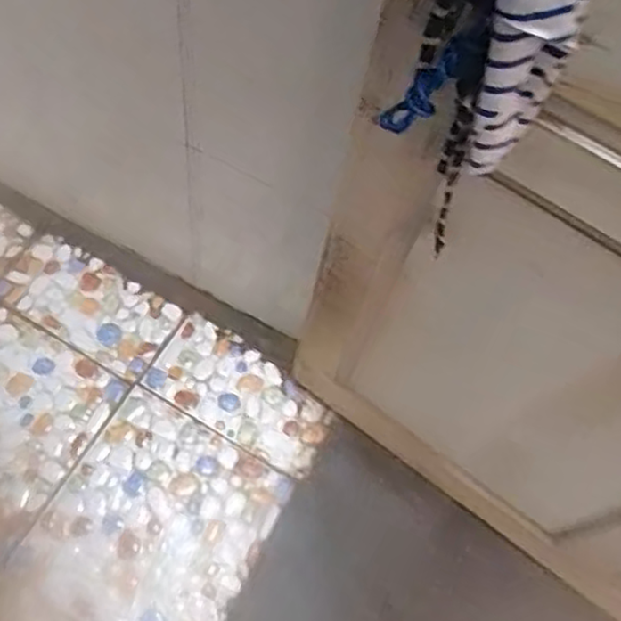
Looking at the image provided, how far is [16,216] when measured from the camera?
1.136 metres

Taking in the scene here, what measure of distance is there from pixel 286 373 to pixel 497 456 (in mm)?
369

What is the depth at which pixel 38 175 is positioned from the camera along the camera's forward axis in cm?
112.8

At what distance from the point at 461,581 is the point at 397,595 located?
0.087 meters

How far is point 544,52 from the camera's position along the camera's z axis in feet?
1.180

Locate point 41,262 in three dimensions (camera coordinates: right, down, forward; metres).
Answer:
(-0.443, -0.079, 1.119)

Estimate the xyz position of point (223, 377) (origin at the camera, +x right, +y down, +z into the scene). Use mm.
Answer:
(-136, 102, 1087)

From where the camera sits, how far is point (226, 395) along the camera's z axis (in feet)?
3.534

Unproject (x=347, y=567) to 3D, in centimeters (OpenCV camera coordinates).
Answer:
(4.9, 34.7, 99.3)

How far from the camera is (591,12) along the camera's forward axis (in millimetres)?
355

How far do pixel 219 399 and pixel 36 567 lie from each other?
0.332 meters

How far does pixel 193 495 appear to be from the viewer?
1019 millimetres

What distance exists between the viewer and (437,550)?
3.267 feet

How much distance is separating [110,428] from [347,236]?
0.550m

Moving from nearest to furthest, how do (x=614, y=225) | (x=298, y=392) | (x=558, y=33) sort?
(x=558, y=33)
(x=614, y=225)
(x=298, y=392)

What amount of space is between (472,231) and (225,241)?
0.646 m

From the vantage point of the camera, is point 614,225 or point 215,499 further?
point 215,499

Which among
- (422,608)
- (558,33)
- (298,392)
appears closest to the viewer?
(558,33)

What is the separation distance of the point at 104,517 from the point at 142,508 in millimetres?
53

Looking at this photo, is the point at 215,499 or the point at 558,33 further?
the point at 215,499

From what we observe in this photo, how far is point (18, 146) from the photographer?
109.7cm

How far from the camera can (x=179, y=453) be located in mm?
1040
